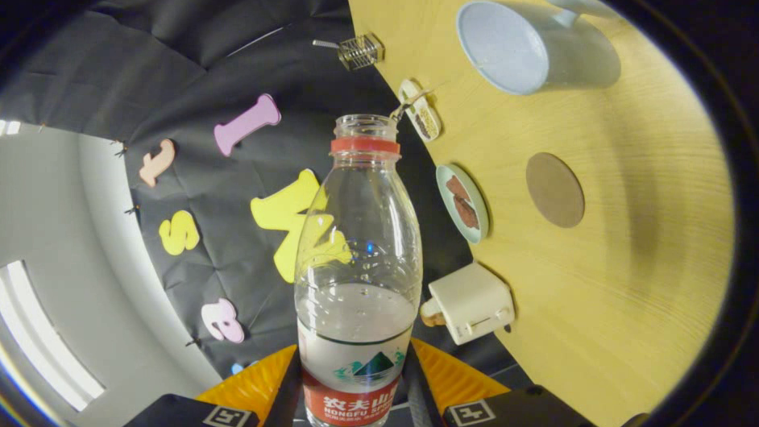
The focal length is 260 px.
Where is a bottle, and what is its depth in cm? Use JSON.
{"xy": [358, 261], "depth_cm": 9.5}
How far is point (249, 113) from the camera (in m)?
0.831
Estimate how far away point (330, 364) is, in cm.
10.2
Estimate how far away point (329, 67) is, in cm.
72.8
